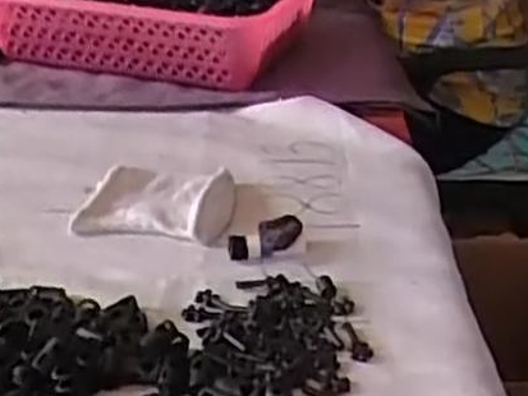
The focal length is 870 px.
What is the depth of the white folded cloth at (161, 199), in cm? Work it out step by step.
Edge pixels: (72, 214), (232, 217)
True size ≈ 10.4 cm
Apparent size = √((232 - 72)² + (217 - 214)²) = 160 px
Depth = focal length · true size / apparent size = 870 · 10.4 / 160 = 56.5 cm
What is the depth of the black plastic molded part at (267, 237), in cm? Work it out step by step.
Edge pixels: (228, 254), (302, 223)
True size ≈ 4.9 cm
Apparent size = √((302 - 228)² + (254 - 223)²) = 80 px
Depth = focal length · true size / apparent size = 870 · 4.9 / 80 = 53.3 cm
